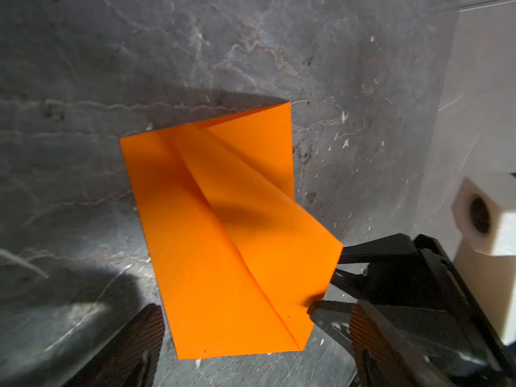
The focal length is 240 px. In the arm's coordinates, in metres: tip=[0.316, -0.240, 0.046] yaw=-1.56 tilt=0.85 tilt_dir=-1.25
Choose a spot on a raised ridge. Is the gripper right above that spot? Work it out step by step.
Raised ridge: pixel (230, 218)
Where the gripper would land: (203, 283)
Offset right in the picture ≈ 0.012 m
Offset up in the picture ≈ 0.028 m
Picture right, in the arm's axes = (cos(yaw), sin(yaw)) = (cos(-1.56), sin(-1.56)) = (0.011, -1.000)
Picture up, in the arm's axes = (-sin(yaw), cos(yaw)) = (1.000, 0.011)
Move = offset right × picture right + offset up × picture up = 0.012 × (0.011, -1.000) + 0.028 × (1.000, 0.011) = (0.028, -0.012) m
Goal = tip + move = (0.316, -0.240) + (0.028, -0.012) = (0.344, -0.252) m
Length of the move = √(0.028² + (-0.012)²) = 0.030 m
Lined up (within 0.02 m)? 0.030 ≥ 0.02, so no
